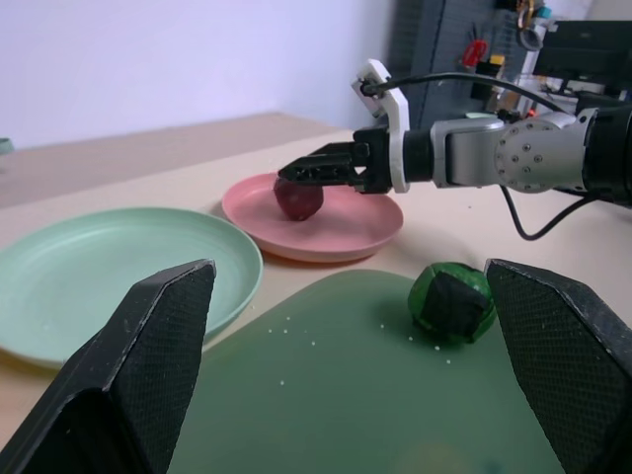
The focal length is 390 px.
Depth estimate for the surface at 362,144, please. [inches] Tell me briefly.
The distance between the lens and the surface at 362,144 is 13.4 in.
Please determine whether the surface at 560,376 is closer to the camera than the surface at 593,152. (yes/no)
Yes.
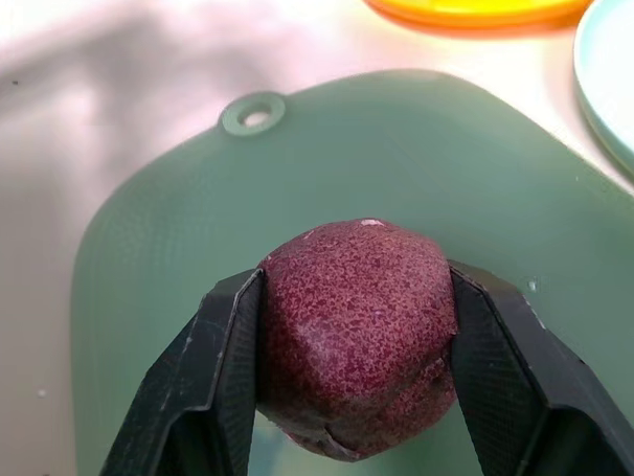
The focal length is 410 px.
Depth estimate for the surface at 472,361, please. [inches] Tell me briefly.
The distance between the lens and the surface at 472,361 is 3.0 in.
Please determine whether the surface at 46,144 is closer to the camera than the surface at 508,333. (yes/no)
No.
